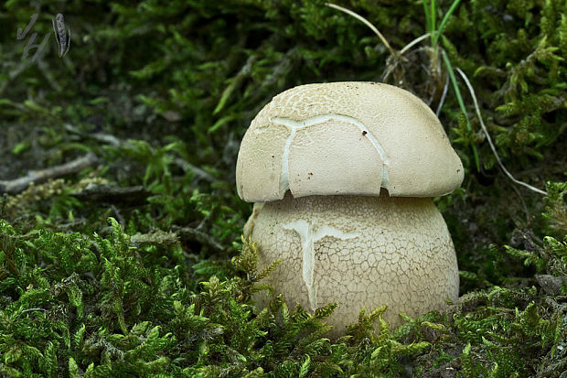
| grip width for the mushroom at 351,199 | 0.07 m. |
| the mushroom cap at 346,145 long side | 0.06 m. |
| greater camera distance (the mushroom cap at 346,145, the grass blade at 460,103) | The grass blade. |
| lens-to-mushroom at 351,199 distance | 0.22 m. |
